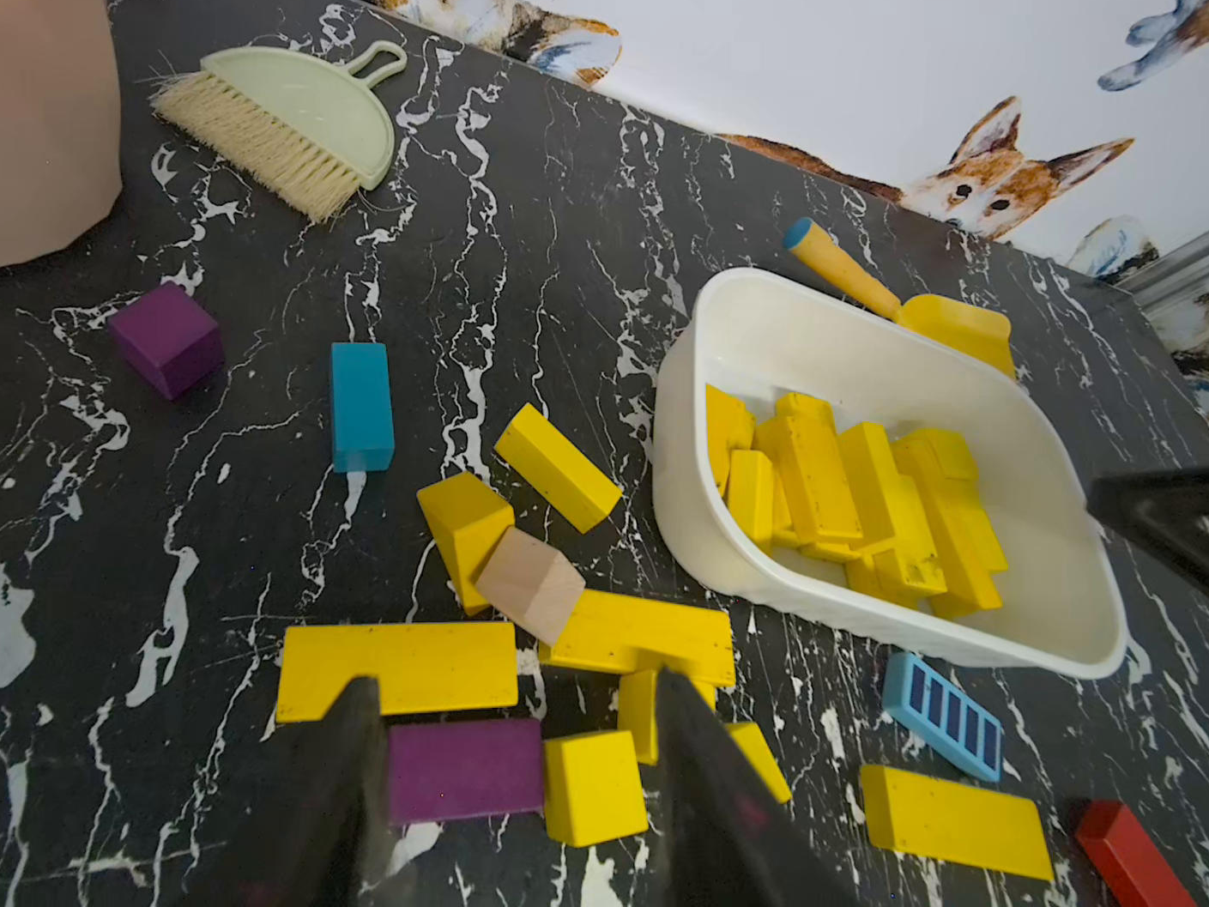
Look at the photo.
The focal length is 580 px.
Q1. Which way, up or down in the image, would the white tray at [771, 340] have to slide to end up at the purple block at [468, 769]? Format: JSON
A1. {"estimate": "down"}

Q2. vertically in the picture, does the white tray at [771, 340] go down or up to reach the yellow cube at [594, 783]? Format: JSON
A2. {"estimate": "down"}

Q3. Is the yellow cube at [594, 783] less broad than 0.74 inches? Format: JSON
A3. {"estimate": false}

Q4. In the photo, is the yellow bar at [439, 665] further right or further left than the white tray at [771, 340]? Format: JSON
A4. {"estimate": "left"}

